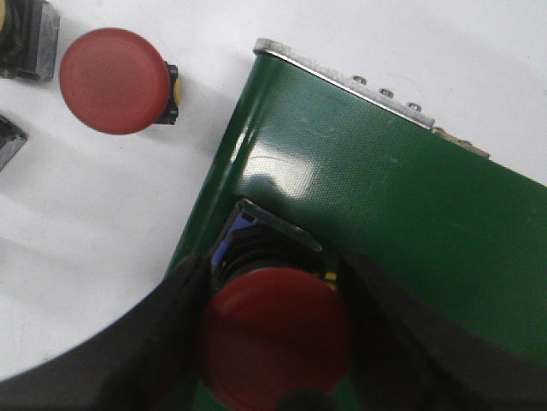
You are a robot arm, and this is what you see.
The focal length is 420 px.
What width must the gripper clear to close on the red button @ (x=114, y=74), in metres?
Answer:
0.04 metres
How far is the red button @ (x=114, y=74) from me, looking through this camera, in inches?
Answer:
6 inches
